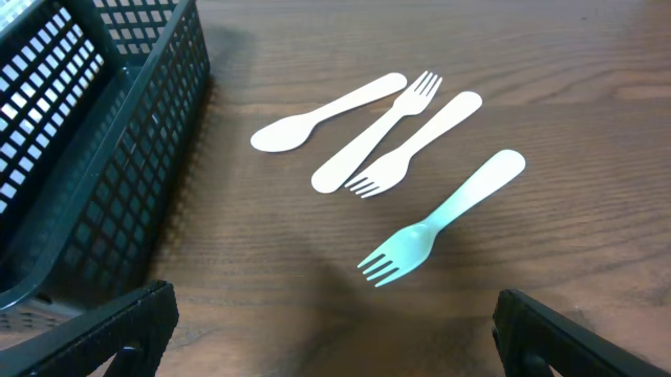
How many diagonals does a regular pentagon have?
A regular pentagon has five diagonals.
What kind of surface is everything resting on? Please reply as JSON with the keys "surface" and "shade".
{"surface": "wood-grain tabletop", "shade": "dark brown"}
How far does the camera sit from the white spoon at <325, 111>, in cm?
That's 30.7 cm.
sideways and vertical correction to aim the gripper at the white spoon at <325, 111>, in cm?
The move is 0.8 cm left and 0.6 cm up.
Figure out the distance from the fingertips to the pale blue fork at <440, 218>. Answer in cm.
Around 16.2 cm, I'd say.
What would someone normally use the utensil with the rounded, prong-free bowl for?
Scooping up soft or liquid food
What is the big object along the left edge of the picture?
It is a dark plastic basket with rows of holes in its sides.
